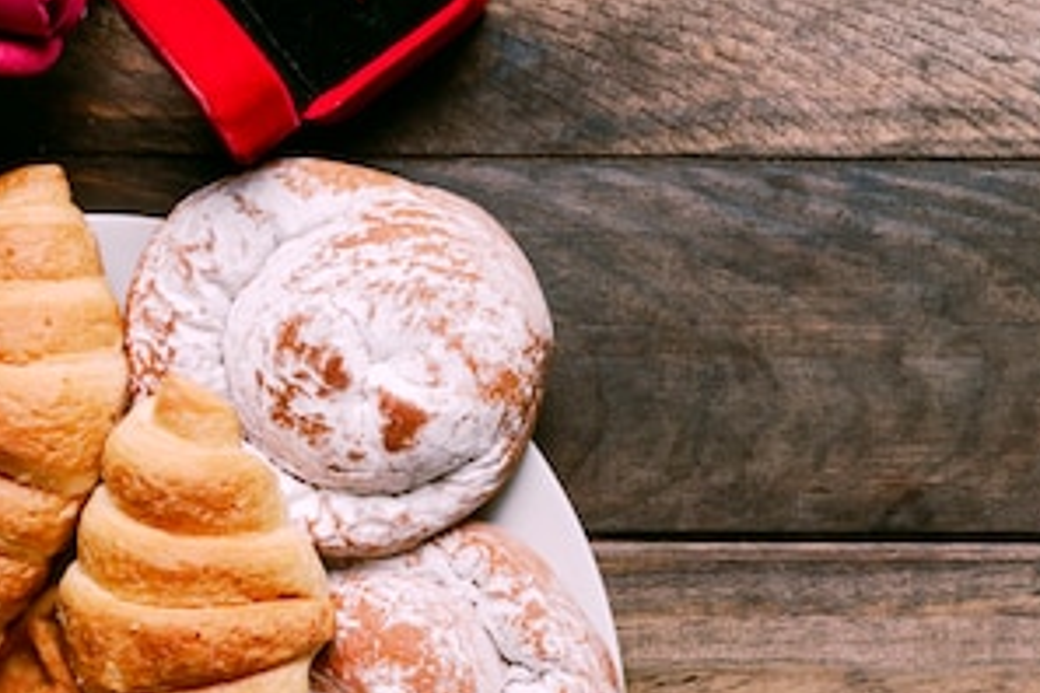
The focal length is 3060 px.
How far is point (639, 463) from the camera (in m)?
0.800
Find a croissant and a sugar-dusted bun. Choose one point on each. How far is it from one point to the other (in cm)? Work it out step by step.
Croissant: pixel (194, 621), depth ~ 71.5 cm
Sugar-dusted bun: pixel (351, 341), depth ~ 73.1 cm
Difference across the image ~ 7.3 cm
Depth difference = 73.1 - 71.5 = 1.6 cm
Total distance = sqrt(difference across the image**2 + depth difference**2) = sqrt(7.3**2 + 1.6**2) = 7.5 cm
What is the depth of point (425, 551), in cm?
75.6
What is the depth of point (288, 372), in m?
0.732
